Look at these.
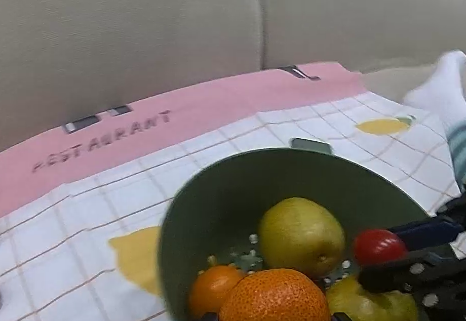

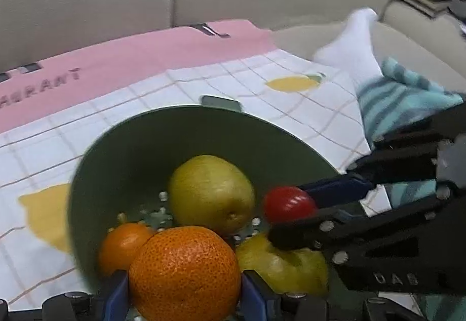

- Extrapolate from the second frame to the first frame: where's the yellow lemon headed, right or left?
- Right
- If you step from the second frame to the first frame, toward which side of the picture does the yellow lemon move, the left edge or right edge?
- Right edge
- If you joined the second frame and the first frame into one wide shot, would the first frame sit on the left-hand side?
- Yes
